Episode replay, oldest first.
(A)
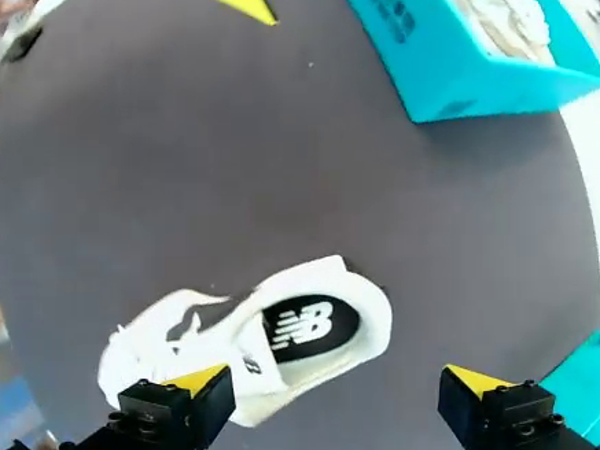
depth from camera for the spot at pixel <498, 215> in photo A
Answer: 296 millimeters
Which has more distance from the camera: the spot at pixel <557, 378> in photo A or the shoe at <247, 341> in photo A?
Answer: The spot at pixel <557, 378> in photo A
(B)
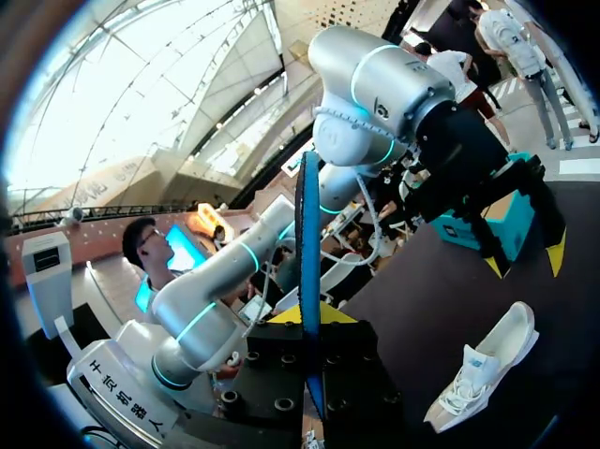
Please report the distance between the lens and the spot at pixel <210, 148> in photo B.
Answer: 5037 millimeters
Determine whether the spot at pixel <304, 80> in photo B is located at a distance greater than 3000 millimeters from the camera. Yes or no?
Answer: Yes
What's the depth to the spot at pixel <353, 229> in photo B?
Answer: 2875 millimeters
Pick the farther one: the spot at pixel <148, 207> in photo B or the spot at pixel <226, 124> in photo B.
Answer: The spot at pixel <226, 124> in photo B
